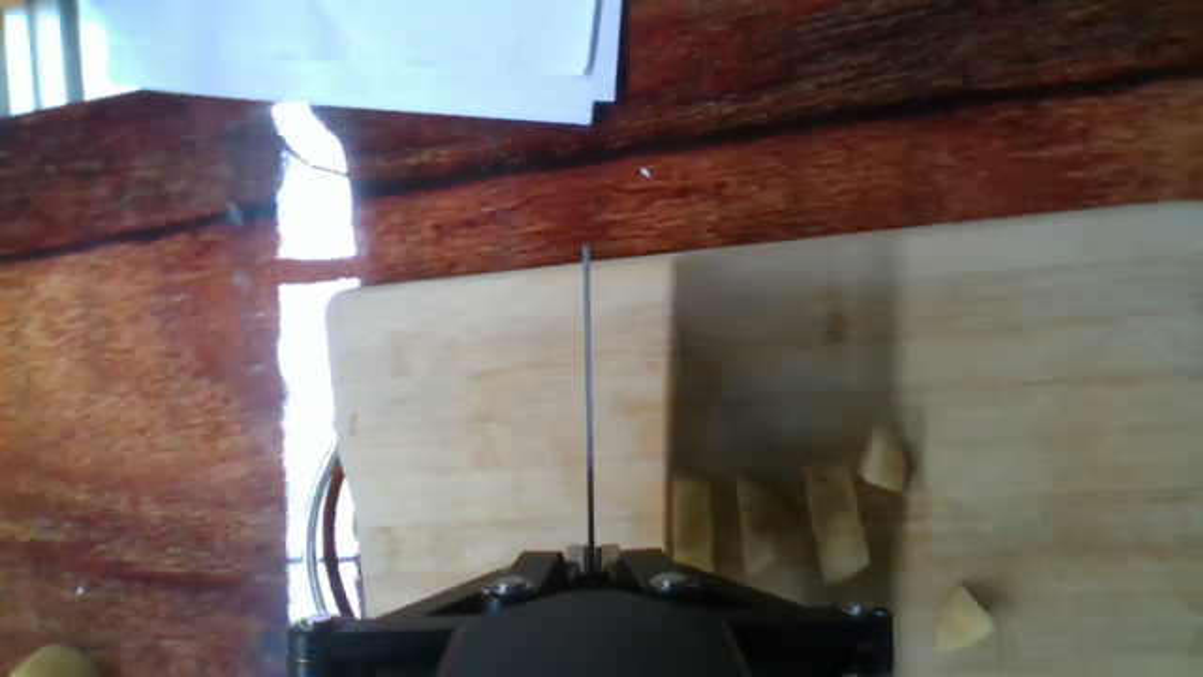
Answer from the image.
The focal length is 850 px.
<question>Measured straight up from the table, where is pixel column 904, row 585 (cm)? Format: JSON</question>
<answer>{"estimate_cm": 1.7}</answer>
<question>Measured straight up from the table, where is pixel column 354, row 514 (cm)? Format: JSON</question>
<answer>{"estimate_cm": 1.6}</answer>
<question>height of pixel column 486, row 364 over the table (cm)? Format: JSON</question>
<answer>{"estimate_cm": 1.8}</answer>
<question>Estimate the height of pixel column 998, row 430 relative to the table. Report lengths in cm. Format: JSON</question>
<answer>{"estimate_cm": 1.7}</answer>
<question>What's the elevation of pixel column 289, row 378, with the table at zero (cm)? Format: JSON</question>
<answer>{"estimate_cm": 0.0}</answer>
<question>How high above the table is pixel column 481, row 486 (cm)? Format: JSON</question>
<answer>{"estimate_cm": 1.7}</answer>
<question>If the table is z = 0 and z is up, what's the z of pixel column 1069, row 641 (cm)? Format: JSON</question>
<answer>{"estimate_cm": 1.7}</answer>
